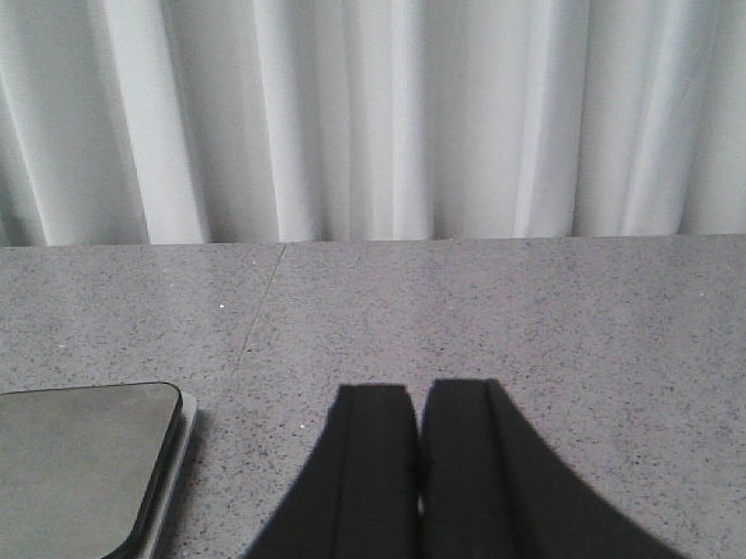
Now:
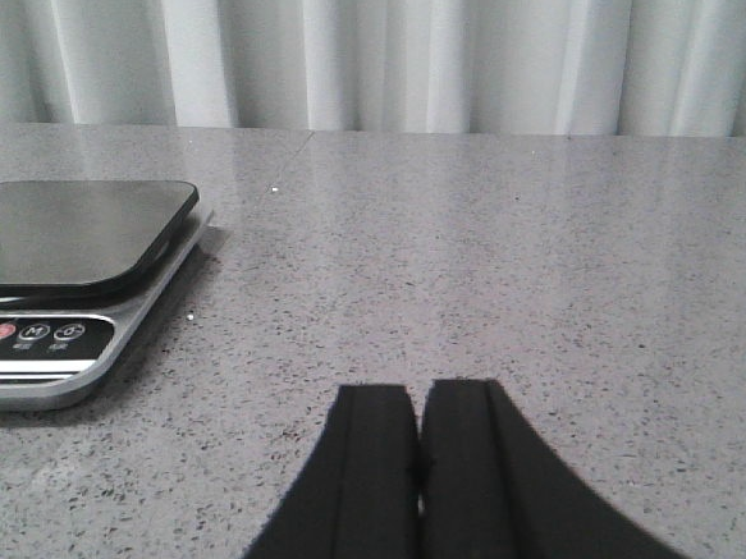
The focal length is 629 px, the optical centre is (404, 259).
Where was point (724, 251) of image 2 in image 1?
[668, 419]
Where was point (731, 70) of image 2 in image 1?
[676, 177]
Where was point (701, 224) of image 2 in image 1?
[648, 378]
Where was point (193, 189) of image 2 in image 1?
[177, 394]
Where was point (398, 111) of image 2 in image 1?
[365, 218]
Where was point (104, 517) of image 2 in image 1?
out of view
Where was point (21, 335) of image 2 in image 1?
out of view
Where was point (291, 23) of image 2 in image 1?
[257, 141]
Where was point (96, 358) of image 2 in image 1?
out of view
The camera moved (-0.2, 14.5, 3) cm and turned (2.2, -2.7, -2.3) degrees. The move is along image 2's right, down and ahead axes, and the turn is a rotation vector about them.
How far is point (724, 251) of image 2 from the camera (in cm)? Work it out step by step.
Match in image 1: (668, 419)
Lens distortion: small
Without the rotation = (668, 419) rotated by (-2.2, 2.7, 2.3) degrees = (699, 460)
Parallax in y = 460 − 251 = 209 px
Pixels from centre = 460 − 259 = 201 px
Depth = (focal length × move down − pixels from centre × move ahead) ÷ parallax = (629 × 14.5 − 201 × 3) ÷ 209 = (9120.5 − 603) ÷ 209 = 8517.5 ÷ 209 = 40.8 cm
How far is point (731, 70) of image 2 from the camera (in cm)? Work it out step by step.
Match in image 1: (676, 177)
Lens distortion: small
Without the rotation = (676, 177) rotated by (-2.2, 2.7, 2.3) degrees = (713, 212)
Parallax in y = 212 − 70 = 142 px
Pixels from centre = 212 − 259 = -47 px
Depth = (focal length × move down − pixels from centre × move ahead) ÷ parallax = (629 × 14.5 − (-47) × 3) ÷ 142 = (9120.5 − (-141)) ÷ 142 = 9261.5 ÷ 142 = 65.2 cm
